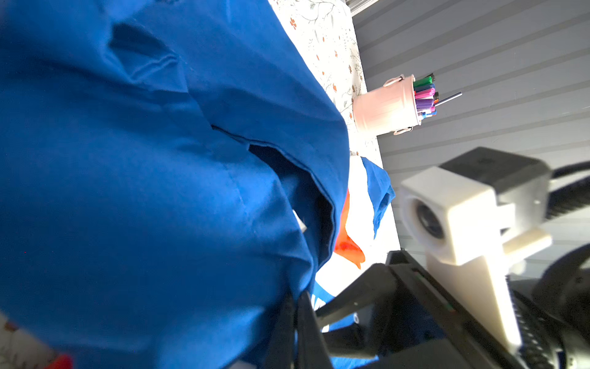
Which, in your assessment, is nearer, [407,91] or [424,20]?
[407,91]

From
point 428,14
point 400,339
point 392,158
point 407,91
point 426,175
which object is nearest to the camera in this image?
point 426,175

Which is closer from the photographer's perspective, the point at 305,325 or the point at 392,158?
the point at 305,325

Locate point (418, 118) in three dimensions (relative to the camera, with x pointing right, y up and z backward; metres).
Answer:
(0.237, 0.118, -0.396)

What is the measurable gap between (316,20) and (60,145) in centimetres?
39.7

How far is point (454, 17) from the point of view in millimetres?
468

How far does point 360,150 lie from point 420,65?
0.929 feet

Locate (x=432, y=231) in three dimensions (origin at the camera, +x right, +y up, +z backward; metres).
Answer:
(0.056, -0.018, -0.084)

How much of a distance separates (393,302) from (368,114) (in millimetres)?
377

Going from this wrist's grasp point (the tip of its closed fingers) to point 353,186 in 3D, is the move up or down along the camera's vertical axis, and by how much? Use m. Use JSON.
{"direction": "up", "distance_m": 0.047}

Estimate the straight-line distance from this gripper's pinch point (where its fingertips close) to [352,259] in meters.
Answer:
0.240

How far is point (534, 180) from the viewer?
0.067 meters

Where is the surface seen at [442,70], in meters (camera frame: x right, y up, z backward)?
(0.365, 0.262, -0.510)

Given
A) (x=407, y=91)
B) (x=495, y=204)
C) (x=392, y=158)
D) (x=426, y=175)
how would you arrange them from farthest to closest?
(x=392, y=158), (x=407, y=91), (x=426, y=175), (x=495, y=204)

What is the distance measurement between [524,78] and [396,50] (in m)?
0.274

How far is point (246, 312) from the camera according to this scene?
8.1cm

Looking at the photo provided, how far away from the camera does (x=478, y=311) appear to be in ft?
0.314

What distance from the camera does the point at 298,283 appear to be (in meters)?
0.094

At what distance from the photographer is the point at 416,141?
0.592 meters

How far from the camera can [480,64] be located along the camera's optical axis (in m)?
0.471

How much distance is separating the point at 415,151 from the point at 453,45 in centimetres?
24.6

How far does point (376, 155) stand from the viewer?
0.553 meters

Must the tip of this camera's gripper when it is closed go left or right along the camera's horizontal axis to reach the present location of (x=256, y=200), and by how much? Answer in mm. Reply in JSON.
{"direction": "left", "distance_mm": 18}

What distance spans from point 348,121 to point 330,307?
366 mm

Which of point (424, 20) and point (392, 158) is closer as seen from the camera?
point (424, 20)

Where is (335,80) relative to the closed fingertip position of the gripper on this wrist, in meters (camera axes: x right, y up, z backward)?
(0.077, 0.232, -0.293)

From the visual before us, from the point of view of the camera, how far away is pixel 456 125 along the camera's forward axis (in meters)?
0.533
